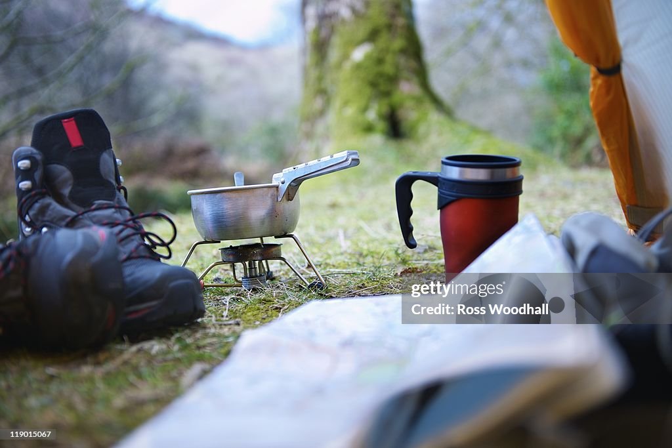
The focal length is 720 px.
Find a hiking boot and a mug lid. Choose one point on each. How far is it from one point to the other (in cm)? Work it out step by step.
Hiking boot: at (109, 207), depth ≈ 76.0 cm
Mug lid: at (480, 161), depth ≈ 76.8 cm
Gap across the image ≈ 39.6 cm
Depth gap = 76.8 − 76.0 = 0.8 cm
Total distance = √(gap across the image² + depth gap²) = √(39.6² + 0.8²) = 39.6 cm
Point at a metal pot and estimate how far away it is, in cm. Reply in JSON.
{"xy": [259, 202], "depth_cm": 78.8}
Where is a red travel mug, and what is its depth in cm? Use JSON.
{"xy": [466, 204], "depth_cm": 72.7}
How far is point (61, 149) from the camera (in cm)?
75.4
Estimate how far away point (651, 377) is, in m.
0.528
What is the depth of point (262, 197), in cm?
78.9
